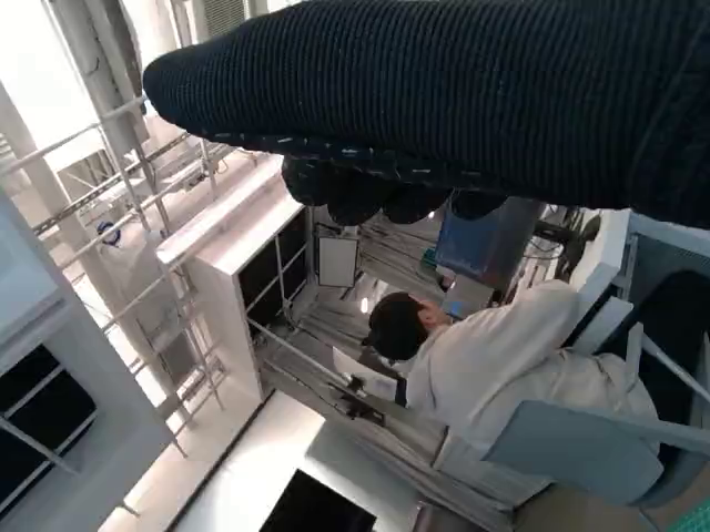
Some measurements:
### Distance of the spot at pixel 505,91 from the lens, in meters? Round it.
0.06 m from the camera.

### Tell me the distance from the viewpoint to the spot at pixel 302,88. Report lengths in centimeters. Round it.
About 7 cm from the camera.

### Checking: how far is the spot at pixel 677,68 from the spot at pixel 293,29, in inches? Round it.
I get 2 in.

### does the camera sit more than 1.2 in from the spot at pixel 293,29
yes

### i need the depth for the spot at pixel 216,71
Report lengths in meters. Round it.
Looks like 0.08 m.

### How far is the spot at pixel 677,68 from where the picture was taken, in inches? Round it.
2 in or so.

